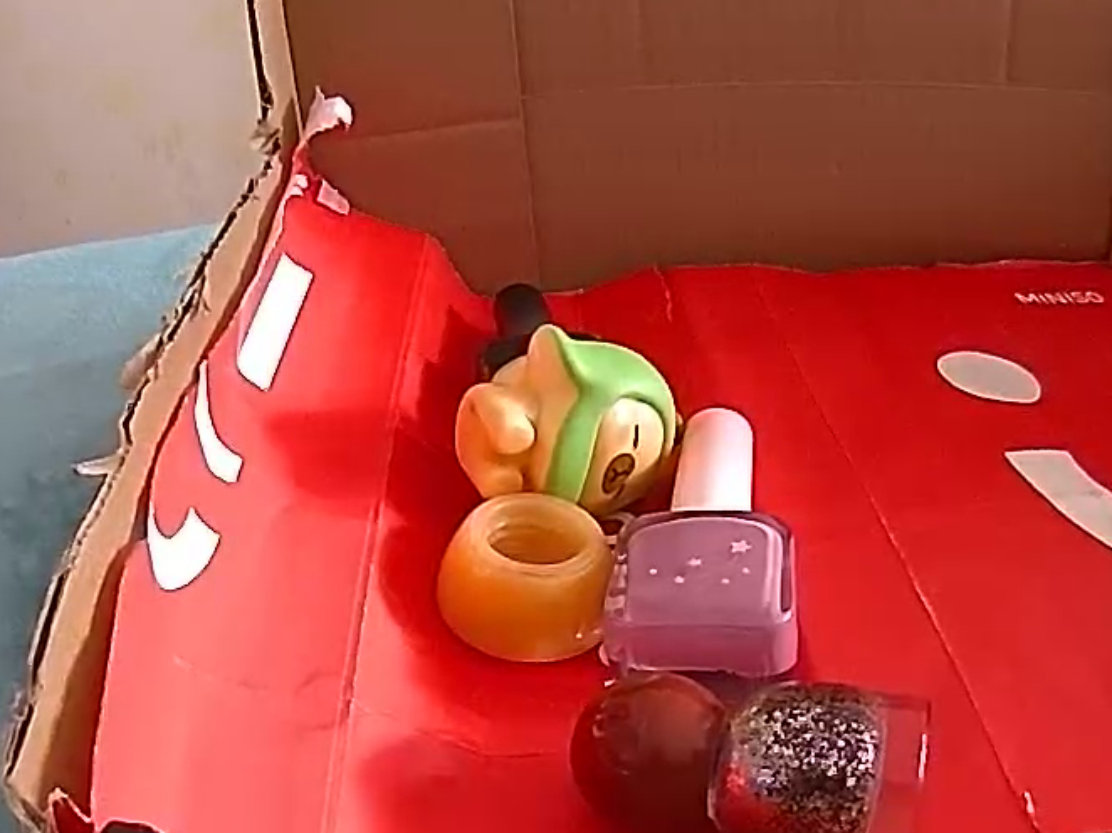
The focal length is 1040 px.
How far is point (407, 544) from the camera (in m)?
0.21
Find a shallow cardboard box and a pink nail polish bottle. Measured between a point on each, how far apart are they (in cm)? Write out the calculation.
Shallow cardboard box: at (593, 76), depth ~ 29.6 cm
Pink nail polish bottle: at (704, 576), depth ~ 18.7 cm
Difference across the image ~ 15.2 cm
Depth difference = 29.6 - 18.7 = 10.9 cm
Distance = sqrt(difference across the image**2 + depth difference**2) = sqrt(15.2**2 + 10.9**2) = 18.7 cm
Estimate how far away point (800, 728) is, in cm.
15.2
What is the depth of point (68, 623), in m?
0.12
